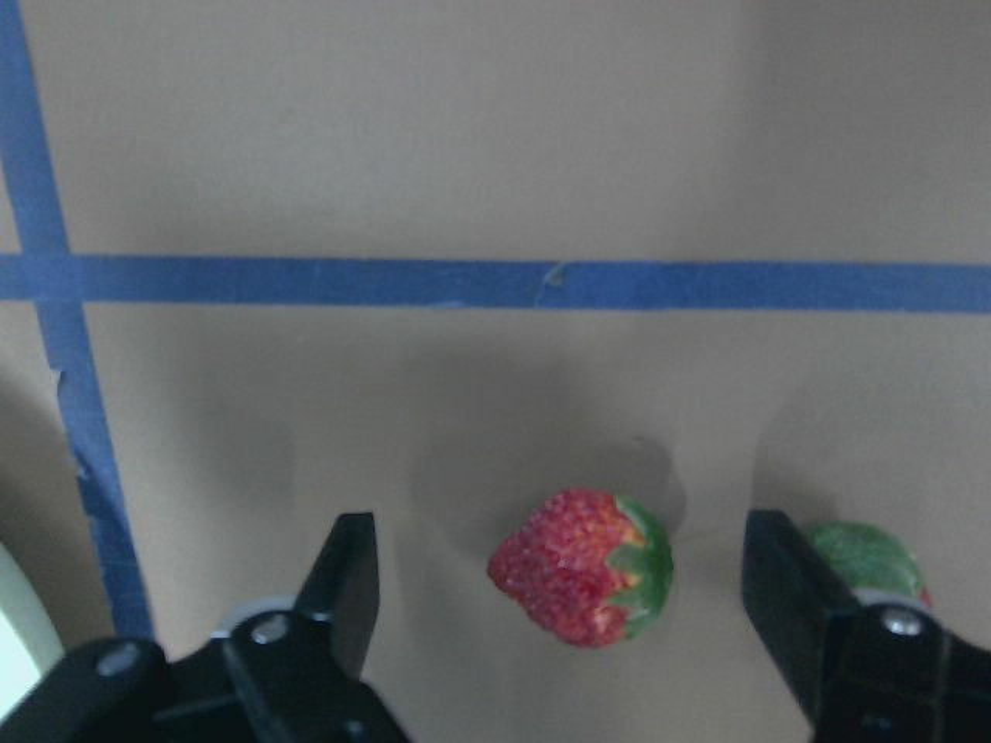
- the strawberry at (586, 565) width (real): 30 millimetres
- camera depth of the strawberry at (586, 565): 136 millimetres
